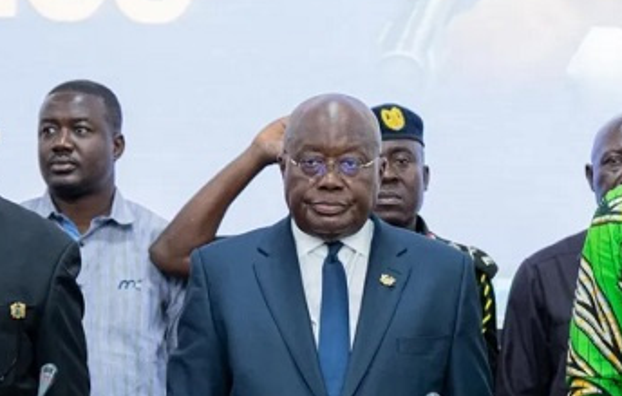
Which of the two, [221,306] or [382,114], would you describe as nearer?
[221,306]

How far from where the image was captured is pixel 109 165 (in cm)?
904

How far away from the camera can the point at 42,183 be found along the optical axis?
11.1 meters

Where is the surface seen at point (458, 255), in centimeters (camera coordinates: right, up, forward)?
(29, -11, 730)

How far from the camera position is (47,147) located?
8955mm

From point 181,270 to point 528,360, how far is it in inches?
34.2

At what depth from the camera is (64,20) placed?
1126 cm

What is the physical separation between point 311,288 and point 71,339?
542 mm

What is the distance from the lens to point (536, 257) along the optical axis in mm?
9100

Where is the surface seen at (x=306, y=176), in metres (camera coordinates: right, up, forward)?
(-0.01, 0.04, 7.15)

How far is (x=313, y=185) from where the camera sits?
713cm

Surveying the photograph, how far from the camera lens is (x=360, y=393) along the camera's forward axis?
270 inches

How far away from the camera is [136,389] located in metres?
8.50

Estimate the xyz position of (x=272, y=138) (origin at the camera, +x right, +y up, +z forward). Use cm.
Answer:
(-9, 14, 856)

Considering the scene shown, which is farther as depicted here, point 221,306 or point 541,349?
point 541,349

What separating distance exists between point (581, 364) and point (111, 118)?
277cm

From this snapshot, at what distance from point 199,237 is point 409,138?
1.20 metres

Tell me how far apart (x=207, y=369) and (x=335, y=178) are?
17.9 inches

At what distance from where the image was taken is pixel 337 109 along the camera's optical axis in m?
7.18

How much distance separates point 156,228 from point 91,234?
0.17 meters

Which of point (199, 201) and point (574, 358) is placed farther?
point (199, 201)
